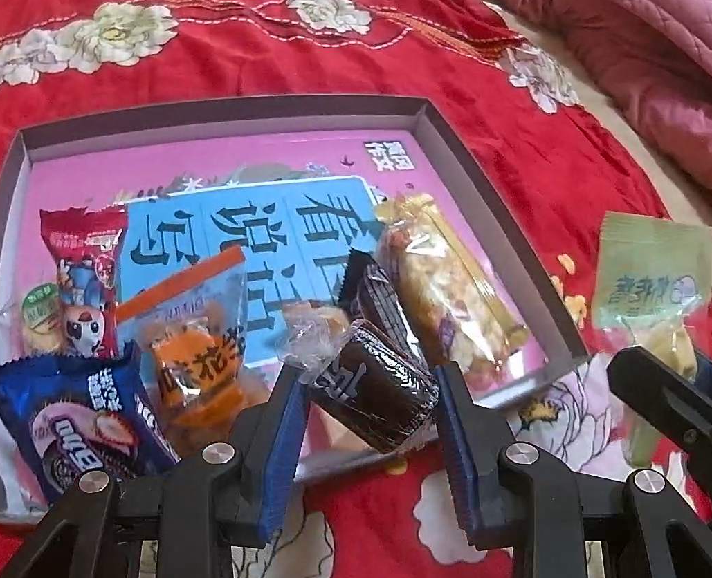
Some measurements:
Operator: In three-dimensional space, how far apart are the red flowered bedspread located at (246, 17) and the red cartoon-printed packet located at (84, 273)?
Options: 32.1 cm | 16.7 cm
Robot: 32.1 cm
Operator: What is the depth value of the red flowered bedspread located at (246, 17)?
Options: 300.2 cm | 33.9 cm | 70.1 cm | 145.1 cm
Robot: 33.9 cm
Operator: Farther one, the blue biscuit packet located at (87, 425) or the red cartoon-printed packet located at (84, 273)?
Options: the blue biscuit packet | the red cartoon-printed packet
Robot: the red cartoon-printed packet
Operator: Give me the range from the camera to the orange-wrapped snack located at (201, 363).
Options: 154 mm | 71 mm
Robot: 154 mm
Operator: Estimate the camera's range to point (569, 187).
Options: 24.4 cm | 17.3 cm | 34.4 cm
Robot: 34.4 cm
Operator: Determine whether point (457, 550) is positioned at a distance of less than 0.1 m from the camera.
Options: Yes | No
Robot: No
